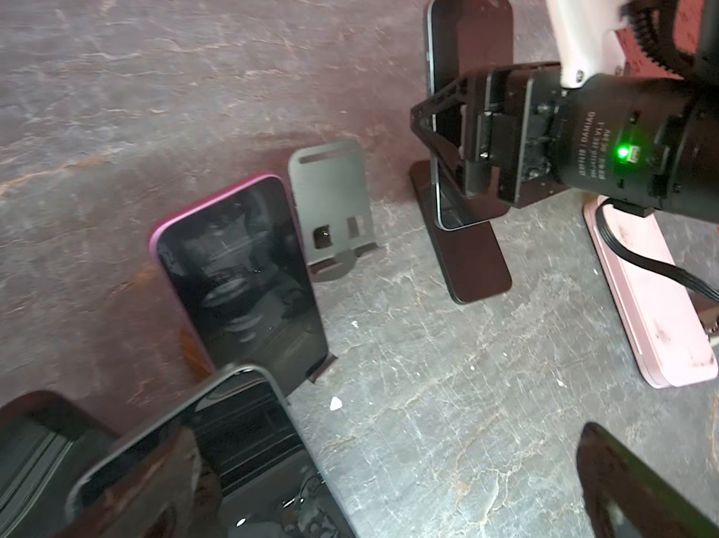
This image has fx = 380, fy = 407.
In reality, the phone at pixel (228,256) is seven centimetres wide.
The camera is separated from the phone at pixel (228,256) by nineteen centimetres.
